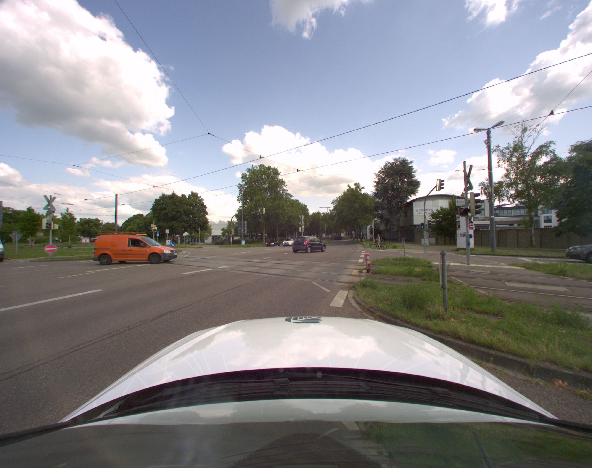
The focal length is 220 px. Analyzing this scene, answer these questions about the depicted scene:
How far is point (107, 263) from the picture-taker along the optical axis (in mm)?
14269

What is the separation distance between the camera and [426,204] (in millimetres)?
44416

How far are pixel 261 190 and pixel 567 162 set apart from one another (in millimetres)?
44085

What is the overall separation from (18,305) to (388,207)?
160 ft

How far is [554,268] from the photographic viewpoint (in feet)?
29.0

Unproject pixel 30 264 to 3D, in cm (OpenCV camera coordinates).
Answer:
(-1771, 206, 1455)

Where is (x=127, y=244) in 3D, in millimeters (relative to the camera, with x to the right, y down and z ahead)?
(-11016, 723, 14122)

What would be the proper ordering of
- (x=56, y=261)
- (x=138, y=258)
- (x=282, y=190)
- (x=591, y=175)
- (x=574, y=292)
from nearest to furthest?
(x=574, y=292), (x=138, y=258), (x=56, y=261), (x=591, y=175), (x=282, y=190)

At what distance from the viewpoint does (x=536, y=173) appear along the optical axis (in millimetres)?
23673

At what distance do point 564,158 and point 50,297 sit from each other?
37.5 m

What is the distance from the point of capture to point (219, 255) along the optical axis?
759 inches

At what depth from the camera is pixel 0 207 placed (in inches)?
2504

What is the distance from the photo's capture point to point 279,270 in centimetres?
1019

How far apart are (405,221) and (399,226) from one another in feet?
13.8

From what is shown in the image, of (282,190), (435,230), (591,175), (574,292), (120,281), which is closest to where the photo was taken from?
(574,292)

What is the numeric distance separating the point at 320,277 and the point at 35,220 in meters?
57.6

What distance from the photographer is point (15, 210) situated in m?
65.6

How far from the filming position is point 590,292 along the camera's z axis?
18.7ft

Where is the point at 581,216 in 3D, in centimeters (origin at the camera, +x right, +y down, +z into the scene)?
(2439, -143, 1921)

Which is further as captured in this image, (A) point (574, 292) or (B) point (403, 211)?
(B) point (403, 211)

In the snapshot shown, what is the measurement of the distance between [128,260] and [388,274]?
47.1 feet

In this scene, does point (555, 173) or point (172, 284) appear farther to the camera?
point (555, 173)

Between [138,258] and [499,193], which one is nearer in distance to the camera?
[138,258]
